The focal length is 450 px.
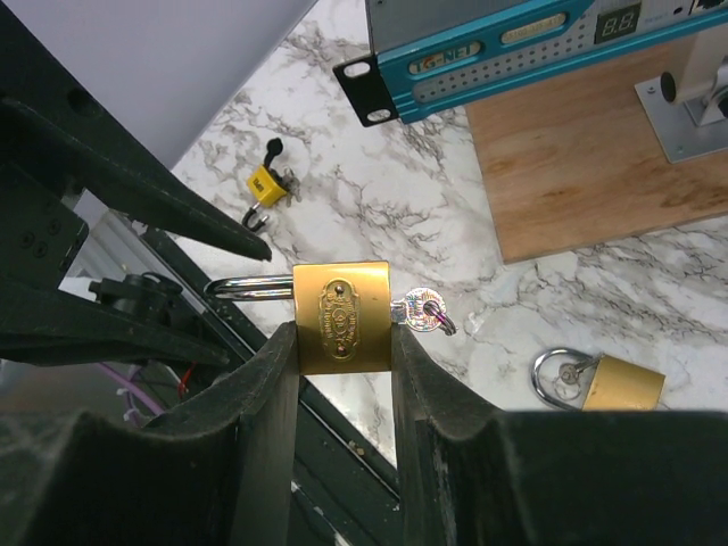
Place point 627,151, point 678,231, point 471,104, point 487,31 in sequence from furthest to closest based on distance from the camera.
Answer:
1. point 471,104
2. point 627,151
3. point 678,231
4. point 487,31

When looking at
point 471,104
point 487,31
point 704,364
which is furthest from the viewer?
point 471,104

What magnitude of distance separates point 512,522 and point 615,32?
210 mm

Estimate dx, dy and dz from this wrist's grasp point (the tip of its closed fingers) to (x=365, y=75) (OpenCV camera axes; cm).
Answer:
(0.5, -10.9, 4.9)

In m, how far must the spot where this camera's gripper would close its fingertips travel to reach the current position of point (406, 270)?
0.35

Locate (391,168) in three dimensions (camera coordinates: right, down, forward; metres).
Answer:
(0.030, -0.130, 0.546)

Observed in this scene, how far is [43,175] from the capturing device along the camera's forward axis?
6.34 inches

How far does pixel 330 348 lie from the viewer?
14.2cm

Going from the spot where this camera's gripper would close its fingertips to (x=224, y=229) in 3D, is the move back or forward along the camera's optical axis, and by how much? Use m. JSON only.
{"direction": "forward", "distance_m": 0.032}

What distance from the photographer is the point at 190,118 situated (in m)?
0.71

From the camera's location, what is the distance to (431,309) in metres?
0.16

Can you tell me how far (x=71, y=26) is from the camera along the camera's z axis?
1.768ft

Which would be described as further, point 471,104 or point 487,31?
point 471,104

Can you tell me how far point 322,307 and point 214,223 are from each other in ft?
0.22

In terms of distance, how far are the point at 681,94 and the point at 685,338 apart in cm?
21.1

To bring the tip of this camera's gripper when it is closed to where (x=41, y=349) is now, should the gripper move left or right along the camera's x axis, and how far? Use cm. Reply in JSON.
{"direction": "left", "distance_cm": 9.5}

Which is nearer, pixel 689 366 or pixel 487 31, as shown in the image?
pixel 487 31

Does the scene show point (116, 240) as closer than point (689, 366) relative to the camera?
No

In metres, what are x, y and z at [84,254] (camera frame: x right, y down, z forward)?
(-0.441, -0.033, 0.691)

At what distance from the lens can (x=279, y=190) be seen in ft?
1.87

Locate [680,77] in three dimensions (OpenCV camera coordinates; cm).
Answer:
(26.2, -16.5, 36.9)

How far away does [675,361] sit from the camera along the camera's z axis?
0.38m

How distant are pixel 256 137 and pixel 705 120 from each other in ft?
1.75

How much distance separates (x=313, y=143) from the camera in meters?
0.60

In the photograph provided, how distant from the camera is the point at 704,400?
1.196ft

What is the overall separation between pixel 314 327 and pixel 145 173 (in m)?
0.09

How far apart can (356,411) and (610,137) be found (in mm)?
382
